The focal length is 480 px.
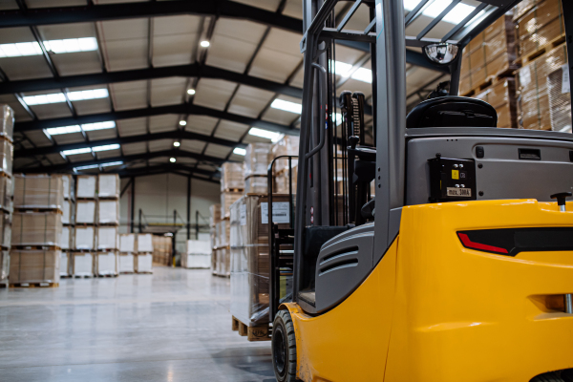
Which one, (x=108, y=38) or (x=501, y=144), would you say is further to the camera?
(x=108, y=38)

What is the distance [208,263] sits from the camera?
21094mm

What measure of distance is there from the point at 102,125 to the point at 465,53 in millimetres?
13217

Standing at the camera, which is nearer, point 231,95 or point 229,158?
point 231,95

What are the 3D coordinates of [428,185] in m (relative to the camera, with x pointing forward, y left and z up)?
(1.45, -0.43, 0.02)

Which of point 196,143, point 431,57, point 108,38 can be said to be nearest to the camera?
point 431,57

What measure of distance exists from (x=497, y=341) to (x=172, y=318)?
14.8 ft

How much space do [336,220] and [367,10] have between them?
21.2 ft

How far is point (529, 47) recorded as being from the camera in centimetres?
435

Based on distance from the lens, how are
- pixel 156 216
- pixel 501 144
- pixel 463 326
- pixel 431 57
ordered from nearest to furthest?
1. pixel 463 326
2. pixel 501 144
3. pixel 431 57
4. pixel 156 216

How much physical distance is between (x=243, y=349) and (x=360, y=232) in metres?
2.38

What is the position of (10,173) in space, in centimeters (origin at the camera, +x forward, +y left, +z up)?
(921, 527, 34)

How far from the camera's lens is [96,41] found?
32.3 ft

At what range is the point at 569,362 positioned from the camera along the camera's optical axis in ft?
4.27

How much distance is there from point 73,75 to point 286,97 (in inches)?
211

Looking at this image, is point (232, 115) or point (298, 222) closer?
point (298, 222)

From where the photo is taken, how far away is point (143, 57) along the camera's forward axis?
11.2 meters

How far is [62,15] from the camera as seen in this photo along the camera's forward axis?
326 inches

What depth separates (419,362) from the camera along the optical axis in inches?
49.2

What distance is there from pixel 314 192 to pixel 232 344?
5.64 feet

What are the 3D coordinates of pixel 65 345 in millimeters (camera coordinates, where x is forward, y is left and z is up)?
(3791, 1734, -1210)

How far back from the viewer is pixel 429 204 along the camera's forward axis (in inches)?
52.2

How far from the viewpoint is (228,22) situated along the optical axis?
32.7ft
